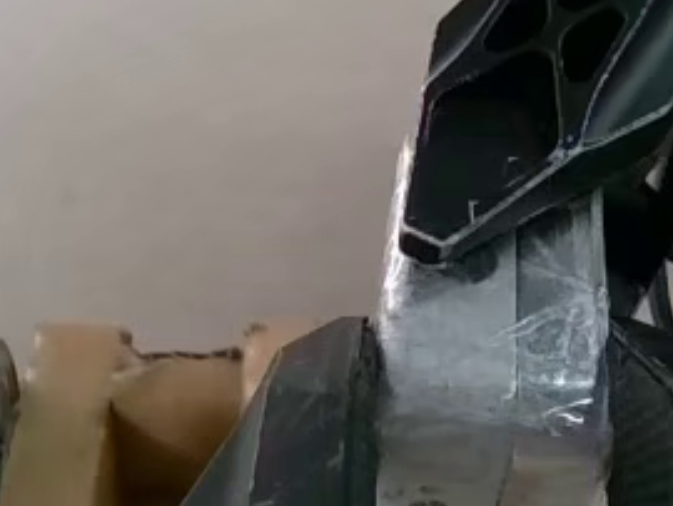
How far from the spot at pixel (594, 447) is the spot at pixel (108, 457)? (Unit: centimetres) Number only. 12.5
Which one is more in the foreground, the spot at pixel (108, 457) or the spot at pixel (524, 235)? spot at pixel (524, 235)
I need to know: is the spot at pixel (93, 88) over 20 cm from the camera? Yes.
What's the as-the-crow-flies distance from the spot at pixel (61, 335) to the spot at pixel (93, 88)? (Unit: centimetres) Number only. 14.8
